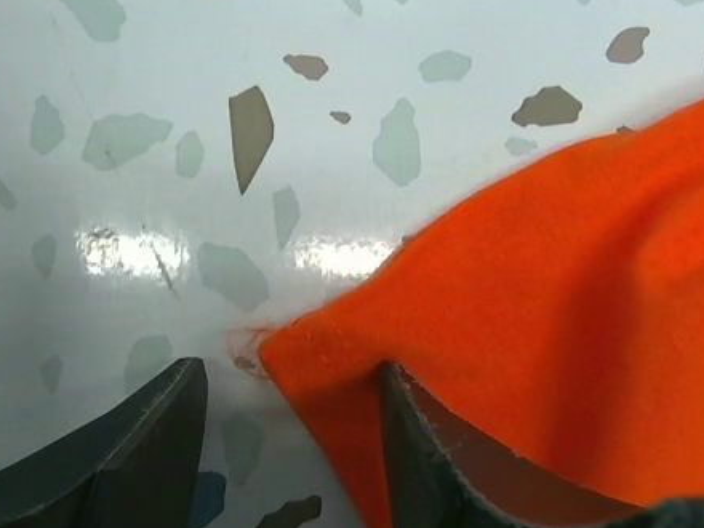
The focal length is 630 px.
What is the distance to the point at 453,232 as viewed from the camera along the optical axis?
0.158 m

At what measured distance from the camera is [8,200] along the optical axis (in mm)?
148

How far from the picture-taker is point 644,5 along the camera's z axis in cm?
17.2

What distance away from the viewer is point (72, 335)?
0.482 ft

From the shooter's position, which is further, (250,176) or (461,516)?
(250,176)

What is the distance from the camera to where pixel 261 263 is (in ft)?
0.506

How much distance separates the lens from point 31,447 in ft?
0.472

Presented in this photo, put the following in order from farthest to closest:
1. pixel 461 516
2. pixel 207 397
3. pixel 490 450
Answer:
pixel 207 397 → pixel 490 450 → pixel 461 516

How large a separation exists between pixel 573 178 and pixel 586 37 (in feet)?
0.132

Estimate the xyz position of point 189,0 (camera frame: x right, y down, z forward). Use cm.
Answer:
(-4.1, -6.7, 15.7)

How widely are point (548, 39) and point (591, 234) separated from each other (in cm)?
5.4

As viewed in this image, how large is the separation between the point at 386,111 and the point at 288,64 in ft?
0.090

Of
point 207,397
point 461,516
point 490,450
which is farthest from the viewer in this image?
point 207,397

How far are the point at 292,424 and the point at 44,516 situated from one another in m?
0.093

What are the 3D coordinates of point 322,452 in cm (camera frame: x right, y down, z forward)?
(-0.7, 4.6, 15.3)

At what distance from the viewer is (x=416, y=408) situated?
0.109 metres

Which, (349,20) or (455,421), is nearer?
(455,421)

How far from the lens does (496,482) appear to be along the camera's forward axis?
0.079 metres

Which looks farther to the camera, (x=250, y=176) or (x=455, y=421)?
(x=250, y=176)

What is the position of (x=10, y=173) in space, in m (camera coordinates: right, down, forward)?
(-0.083, -0.022, 0.148)

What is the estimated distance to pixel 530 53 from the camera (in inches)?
6.59

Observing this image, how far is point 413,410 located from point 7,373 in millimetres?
100
